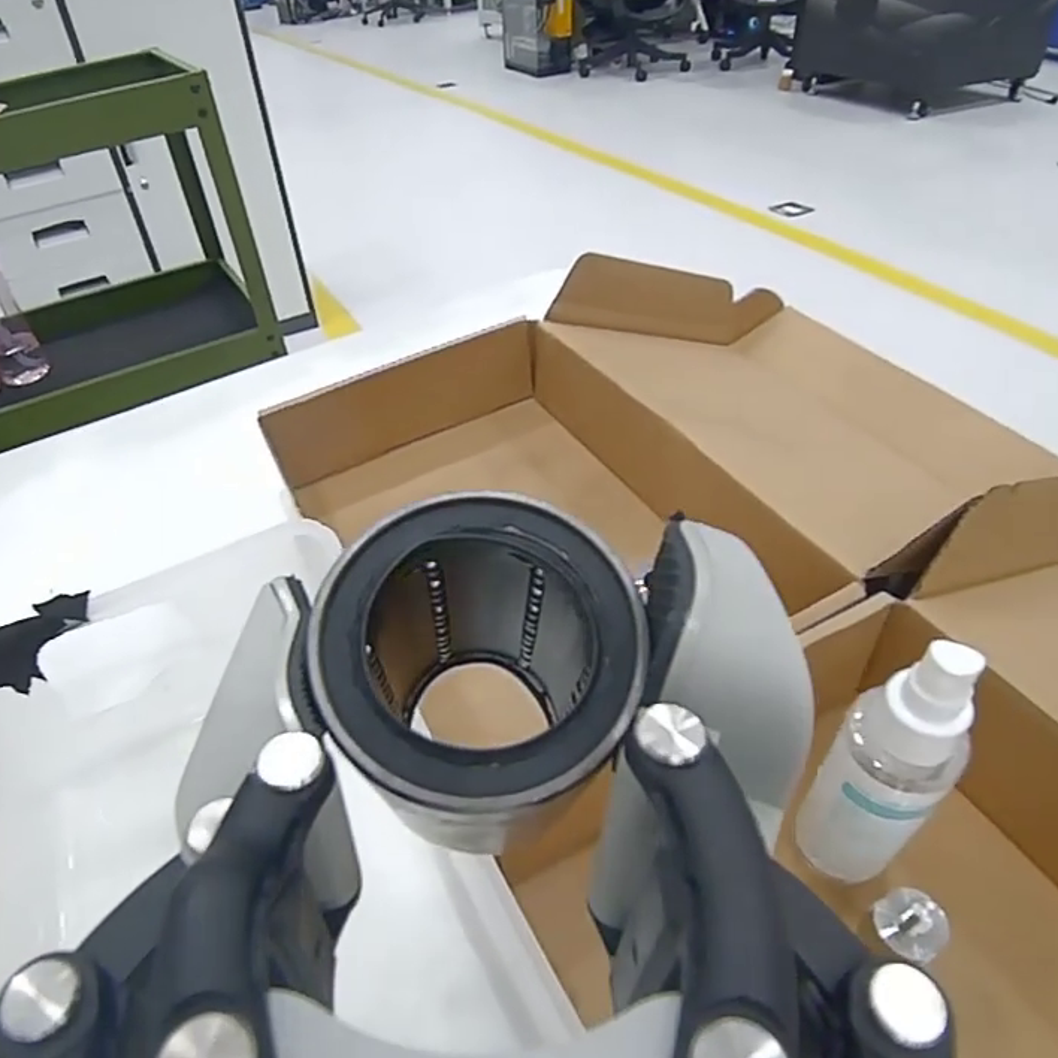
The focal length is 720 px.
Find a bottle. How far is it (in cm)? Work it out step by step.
Location: (898, 753)
Opposite edges: (842, 729), (951, 791)
Apparent size = √((951 − 842)² + (791 − 729)²) = 125 px
Real size ≈ 4.1 cm
Depth = focal length × real size / apparent size = 720 × 4.1 / 125 = 23.6 cm
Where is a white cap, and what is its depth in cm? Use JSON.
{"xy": [931, 698], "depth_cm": 21.4}
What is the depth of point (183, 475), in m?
0.558
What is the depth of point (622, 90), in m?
3.702
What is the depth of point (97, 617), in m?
0.330
